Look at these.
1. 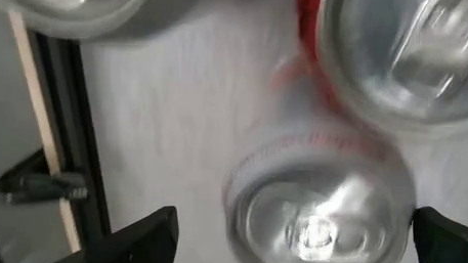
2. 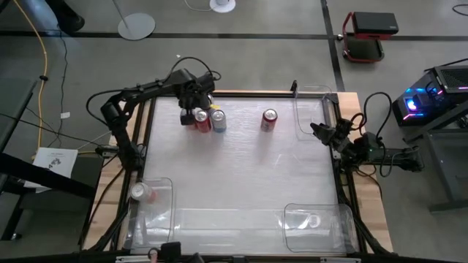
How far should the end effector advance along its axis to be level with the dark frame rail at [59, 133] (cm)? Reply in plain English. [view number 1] Approx. 13 cm.
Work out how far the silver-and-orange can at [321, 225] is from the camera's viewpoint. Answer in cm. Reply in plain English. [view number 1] Depth: 10 cm.
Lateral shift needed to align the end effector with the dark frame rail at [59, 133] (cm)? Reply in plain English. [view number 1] That's 16 cm to the left.
